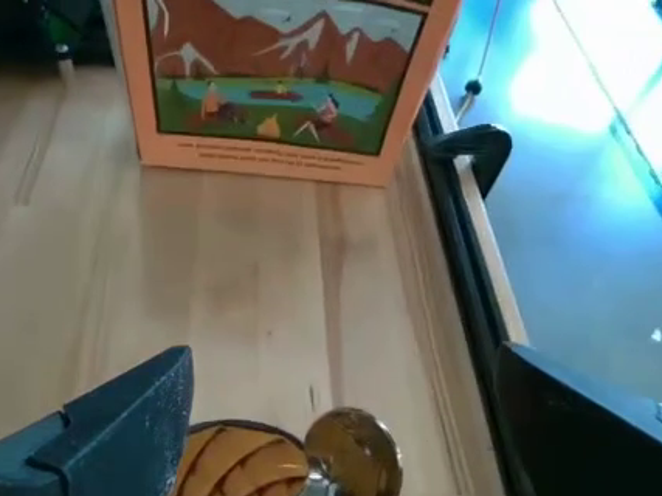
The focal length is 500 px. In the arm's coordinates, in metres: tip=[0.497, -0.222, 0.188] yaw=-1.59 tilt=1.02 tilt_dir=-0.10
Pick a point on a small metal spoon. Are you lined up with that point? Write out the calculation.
Small metal spoon: at (352, 454)
Going straight down, the gripper lands at: (303, 464)
Offset right in the picture ≈ 0.010 m
Offset up in the picture ≈ -0.004 m
Picture right, in the arm's axes = (cos(yaw), sin(yaw)) = (cos(-1.59), sin(-1.59)) = (-0.019, -1.000)
Picture up, in the arm's axes = (-sin(yaw), cos(yaw)) = (1.000, -0.019)
Move = offset right × picture right + offset up × picture up = 0.010 × (-0.019, -1.000) + (-0.004) × (1.000, -0.019) = (-0.004, -0.010) m
New position = tip + move = (0.497, -0.222) + (-0.004, -0.010) = (0.493, -0.232) m
Length of the move = √((-0.004)² + (-0.010)²) = 0.011 m
Lined up (within 0.02 m)? 0.011 < 0.02, so yes
